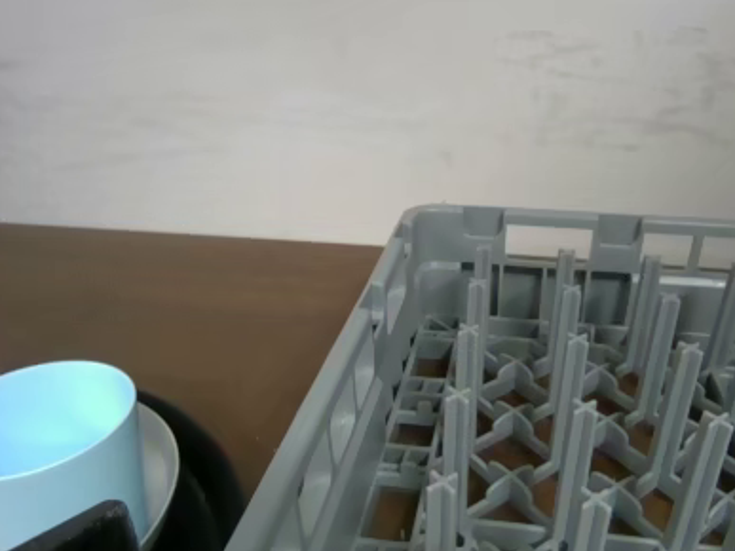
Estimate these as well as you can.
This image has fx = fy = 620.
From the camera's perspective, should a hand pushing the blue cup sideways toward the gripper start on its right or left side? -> Left
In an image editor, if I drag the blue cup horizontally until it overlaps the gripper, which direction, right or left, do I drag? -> Right
